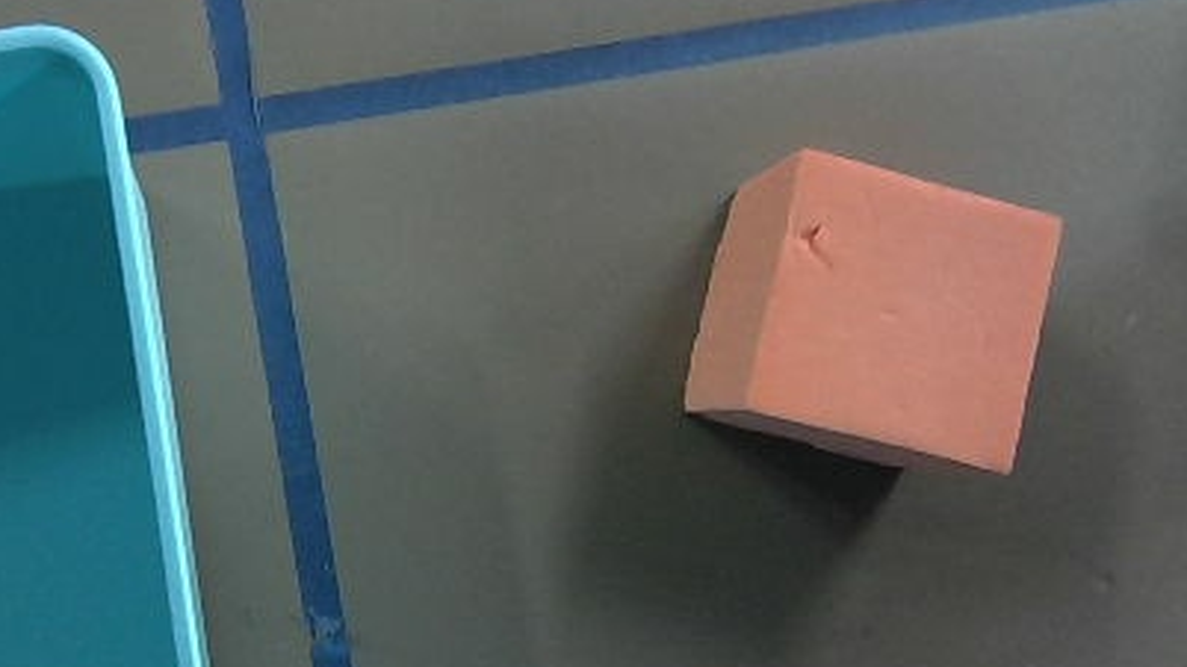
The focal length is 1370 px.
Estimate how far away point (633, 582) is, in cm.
36.2
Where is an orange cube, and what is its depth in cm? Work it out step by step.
Location: (875, 293)
Edge pixels: (713, 272), (1034, 352)
Apparent size = √((1034 - 713)² + (352 - 272)²) = 331 px
Real size ≈ 7.9 cm
Depth = focal length × real size / apparent size = 1370 × 7.9 / 331 = 32.7 cm
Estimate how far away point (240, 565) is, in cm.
35.6
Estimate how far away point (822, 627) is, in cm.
36.4
